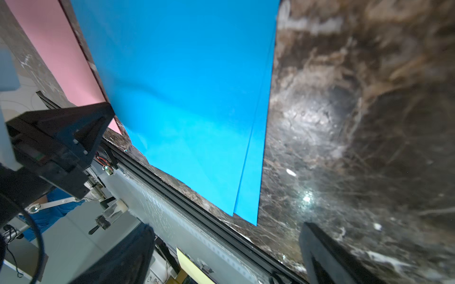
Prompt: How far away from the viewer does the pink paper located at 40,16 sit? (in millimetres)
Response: Around 200mm.

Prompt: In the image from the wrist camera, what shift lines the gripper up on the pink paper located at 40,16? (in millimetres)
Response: 236mm left and 130mm up in the tool frame.

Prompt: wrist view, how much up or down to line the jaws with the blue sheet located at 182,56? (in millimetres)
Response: 88mm up relative to the gripper axis.

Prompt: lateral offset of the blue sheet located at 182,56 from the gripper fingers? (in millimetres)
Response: Probably 31mm left.

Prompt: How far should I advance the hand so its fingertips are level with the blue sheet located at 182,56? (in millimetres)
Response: Approx. 61mm.

